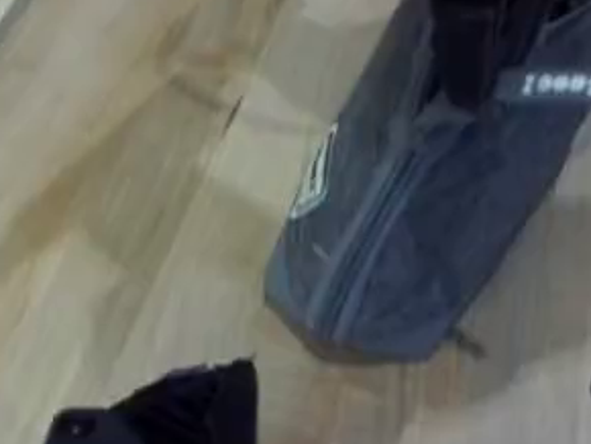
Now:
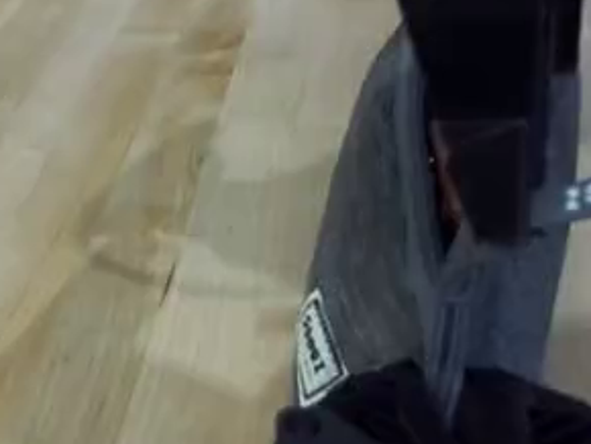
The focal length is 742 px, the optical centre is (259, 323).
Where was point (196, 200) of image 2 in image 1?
[269, 40]
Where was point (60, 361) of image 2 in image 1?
[130, 171]
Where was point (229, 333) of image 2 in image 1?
[278, 167]
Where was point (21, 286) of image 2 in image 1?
[103, 100]
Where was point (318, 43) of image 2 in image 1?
out of view
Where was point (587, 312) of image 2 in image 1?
out of view
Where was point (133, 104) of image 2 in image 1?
out of view
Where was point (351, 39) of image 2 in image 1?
out of view
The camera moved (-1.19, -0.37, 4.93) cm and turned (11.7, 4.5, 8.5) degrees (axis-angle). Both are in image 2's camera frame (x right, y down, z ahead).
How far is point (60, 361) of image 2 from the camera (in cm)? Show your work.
Same point in image 1: (130, 171)
Lens distortion: small
With the camera's turn undone = (130, 171) rotated by (-11.7, -4.5, -8.5) degrees = (62, 348)
Parallax in y = 348 − 361 = -13 px
Pixels from centre = 348 − 323 = 25 px
Depth = (focal length × move down − pixels from centre × move ahead) ÷ parallax = (742 × (-0.37) − 25 × 4.93) ÷ (-13) = (-274.54 − 123.25) ÷ (-13) = -397.79 ÷ (-13) = 30.6 cm
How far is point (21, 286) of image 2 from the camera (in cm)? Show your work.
Same point in image 1: (103, 100)
Lens distortion: small
With the camera's turn undone = (103, 100) rotated by (-11.7, -4.5, -8.5) degrees = (28, 283)
Parallax in x = 28 − 21 = 7 px, too small to triangulate
Depth ≈ 34.8 cm
